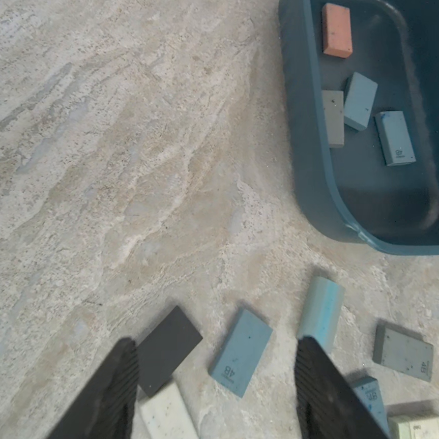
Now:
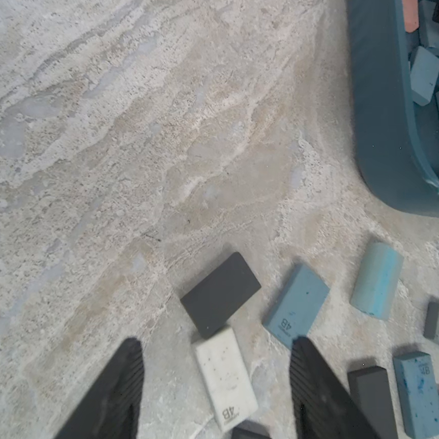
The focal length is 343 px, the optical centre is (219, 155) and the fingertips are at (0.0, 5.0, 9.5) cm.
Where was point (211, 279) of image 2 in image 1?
[152, 338]
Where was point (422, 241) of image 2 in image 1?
[367, 266]
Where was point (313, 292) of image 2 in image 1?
[255, 336]
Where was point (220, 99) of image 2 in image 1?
[155, 154]
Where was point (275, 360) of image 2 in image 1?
[223, 405]
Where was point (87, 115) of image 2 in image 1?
[21, 191]
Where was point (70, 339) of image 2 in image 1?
[17, 414]
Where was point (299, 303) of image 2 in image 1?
[241, 349]
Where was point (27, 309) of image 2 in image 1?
out of view
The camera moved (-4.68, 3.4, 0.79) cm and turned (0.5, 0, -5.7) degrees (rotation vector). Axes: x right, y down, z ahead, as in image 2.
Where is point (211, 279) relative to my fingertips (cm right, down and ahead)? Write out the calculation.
Match in image 1: (152, 338)
Lens distortion: small
Corrected for the turn = (152, 338) rotated by (-0.5, 0, 5.7) degrees = (134, 334)
Shift in x = 134 - 211 = -77 px
Pixels from centre = 134 - 219 = -85 px
Depth = (focal length * move right - pixels from centre * move ahead) / shift = (343 * (-4.68) - (-85) * 0.79) / (-77) = (-1605.24 - (-67.15)) / (-77) = -1538.09 / (-77) = 20.0 cm
Right of the camera: about -0.4 cm
Down from the camera: about 6.8 cm
From the fingertips = (right, down, depth) - fingertips = (-0.4, 6.8, 20.0) - (0.0, 5.0, 9.5) = (-0.4, 1.8, 10.5) cm
Would closing now pinch that exact spot? no
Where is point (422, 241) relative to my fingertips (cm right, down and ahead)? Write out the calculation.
Match in image 1: (367, 266)
Lens distortion: small
Corrected for the turn = (367, 266) rotated by (-0.5, 0, 5.7) degrees = (356, 284)
Shift in x = 356 - 422 = -66 px
Pixels from centre = 356 - 219 = 137 px
Depth = (focal length * move right - pixels from centre * move ahead) / shift = (343 * (-4.68) - 137 * 0.79) / (-66) = (-1605.24 - 108.23) / (-66) = -1713.47 / (-66) = 26.0 cm
Right of the camera: about 15.4 cm
Down from the camera: about 6.1 cm
From the fingertips = (right, down, depth) - fingertips = (15.4, 6.1, 26.0) - (0.0, 5.0, 9.5) = (15.4, 1.1, 16.5) cm
Would closing now pinch that exact spot? no
